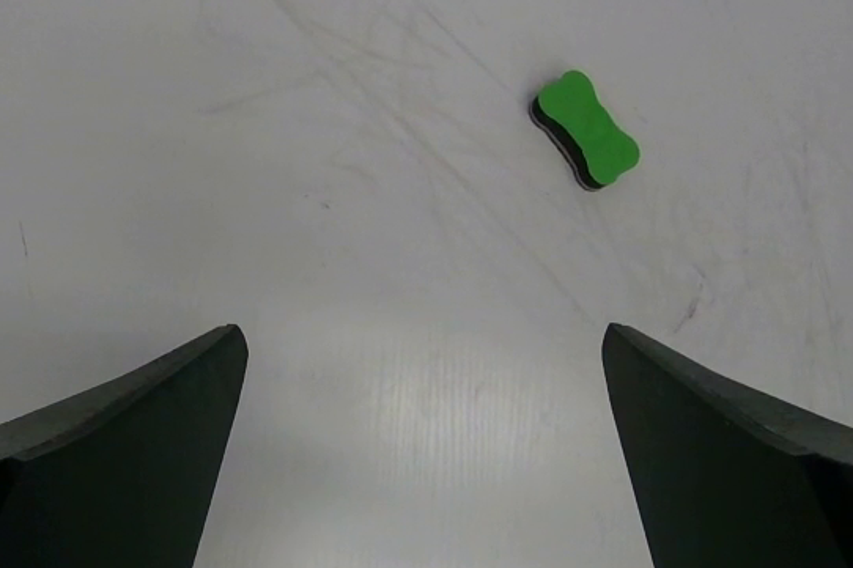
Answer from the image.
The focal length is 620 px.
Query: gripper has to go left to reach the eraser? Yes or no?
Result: no
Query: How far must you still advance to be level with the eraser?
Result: In the gripper's forward direction, the gap from the tips to the eraser measures 23 centimetres.
